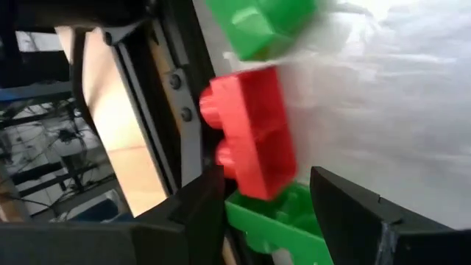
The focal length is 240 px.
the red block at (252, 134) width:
0.041 m.
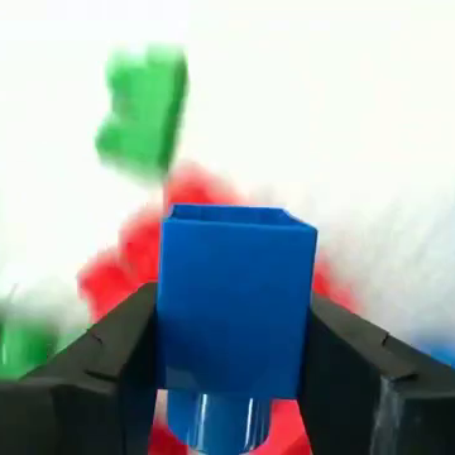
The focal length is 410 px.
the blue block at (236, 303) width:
0.031 m.
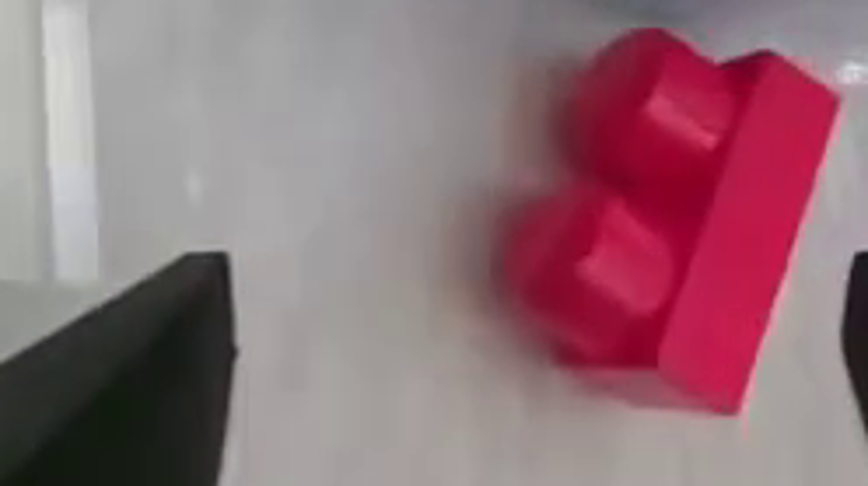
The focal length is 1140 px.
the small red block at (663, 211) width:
0.041 m.
